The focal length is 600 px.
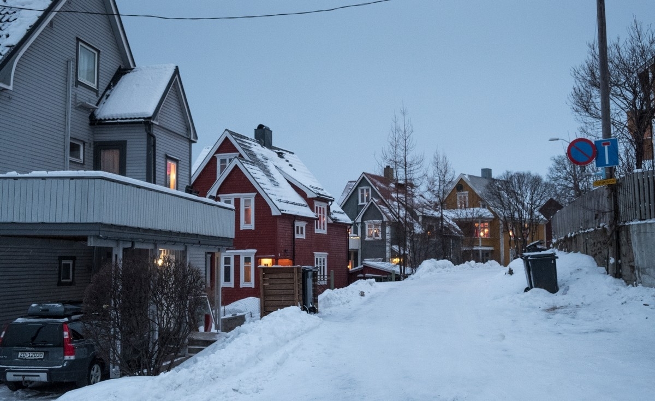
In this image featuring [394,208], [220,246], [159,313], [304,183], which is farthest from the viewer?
[394,208]

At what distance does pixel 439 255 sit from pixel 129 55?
129ft

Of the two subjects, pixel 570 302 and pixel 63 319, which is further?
pixel 570 302

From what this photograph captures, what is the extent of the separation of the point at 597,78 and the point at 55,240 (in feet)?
61.8

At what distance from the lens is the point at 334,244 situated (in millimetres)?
43625

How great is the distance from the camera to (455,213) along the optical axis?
65750 millimetres

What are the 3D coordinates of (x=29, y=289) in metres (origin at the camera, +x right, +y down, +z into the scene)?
(-8.13, 2.44, 16.47)

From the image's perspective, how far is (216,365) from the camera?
33.0 ft

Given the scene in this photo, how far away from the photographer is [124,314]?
11.1 metres

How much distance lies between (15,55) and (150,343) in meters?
9.74

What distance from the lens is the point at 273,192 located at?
118 ft

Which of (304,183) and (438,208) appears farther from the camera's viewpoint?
(438,208)

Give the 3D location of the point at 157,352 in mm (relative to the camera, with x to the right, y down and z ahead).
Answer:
(-3213, 2873, 11398)

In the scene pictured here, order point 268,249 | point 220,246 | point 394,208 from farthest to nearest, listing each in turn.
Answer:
1. point 394,208
2. point 268,249
3. point 220,246

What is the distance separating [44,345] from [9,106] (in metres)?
8.18

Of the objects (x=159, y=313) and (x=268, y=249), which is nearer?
(x=159, y=313)

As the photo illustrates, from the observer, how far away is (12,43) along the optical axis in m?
16.7

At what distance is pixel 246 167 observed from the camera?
3559 centimetres

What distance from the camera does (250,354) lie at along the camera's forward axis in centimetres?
1104

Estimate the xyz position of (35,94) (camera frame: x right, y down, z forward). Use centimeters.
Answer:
(-856, -312, 1770)

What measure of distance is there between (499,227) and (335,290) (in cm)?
4725

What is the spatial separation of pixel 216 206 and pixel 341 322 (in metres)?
5.73

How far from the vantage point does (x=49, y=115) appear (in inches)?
716
